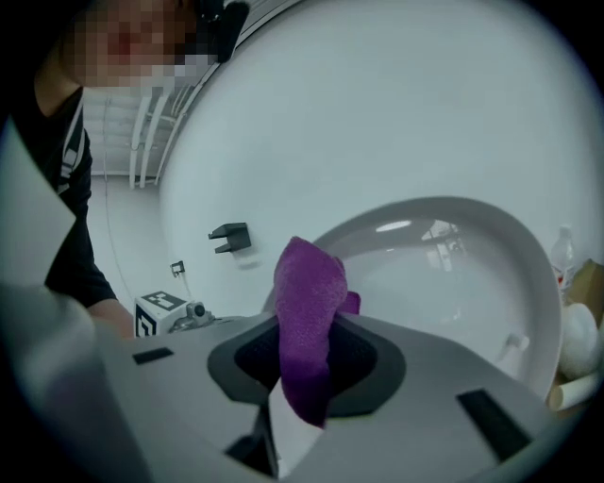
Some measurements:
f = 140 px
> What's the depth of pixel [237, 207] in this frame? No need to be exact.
56 cm
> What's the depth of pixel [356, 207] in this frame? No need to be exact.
34 cm
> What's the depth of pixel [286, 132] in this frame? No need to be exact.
41 cm
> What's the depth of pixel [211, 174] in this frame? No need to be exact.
66 cm
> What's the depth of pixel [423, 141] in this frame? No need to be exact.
24 cm
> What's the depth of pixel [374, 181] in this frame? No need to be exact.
31 cm
